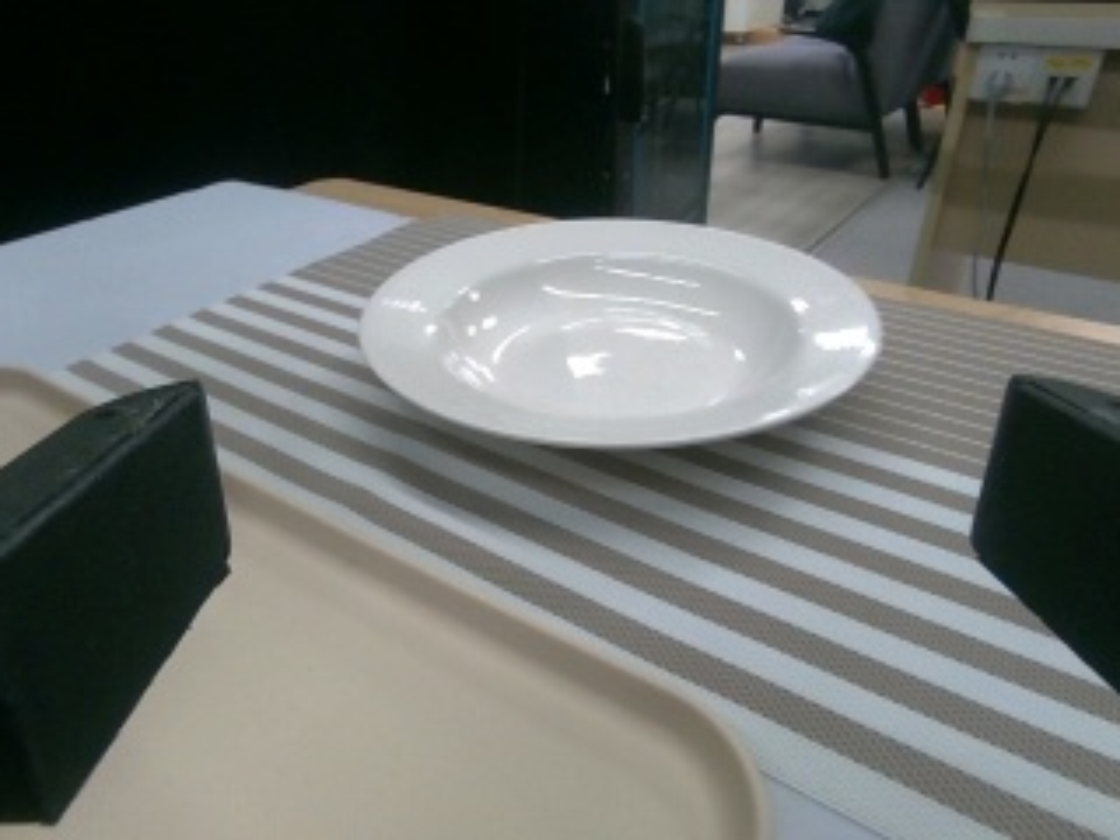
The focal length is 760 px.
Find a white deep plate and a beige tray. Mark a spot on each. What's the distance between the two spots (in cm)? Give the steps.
White deep plate: pixel (614, 334), depth ≈ 36.3 cm
Beige tray: pixel (369, 708), depth ≈ 19.6 cm
Difference in the image plane ≈ 13.9 cm
Depth difference = 36.3 − 19.6 = 16.7 cm
Straight-line distance = √(difference in the image plane² + depth difference²) = √(13.9² + 16.7²) = 21.7 cm
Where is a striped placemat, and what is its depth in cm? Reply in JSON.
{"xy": [754, 561], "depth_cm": 24.2}
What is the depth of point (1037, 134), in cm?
121.2
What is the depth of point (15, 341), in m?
0.39
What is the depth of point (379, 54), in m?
1.29
